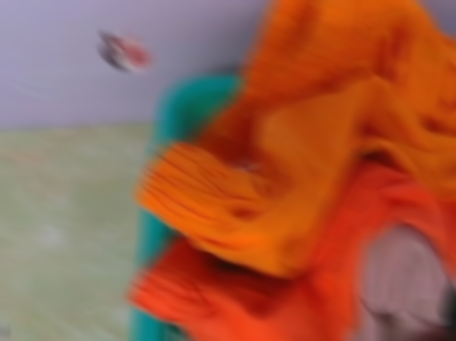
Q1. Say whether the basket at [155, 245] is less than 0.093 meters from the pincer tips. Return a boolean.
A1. False

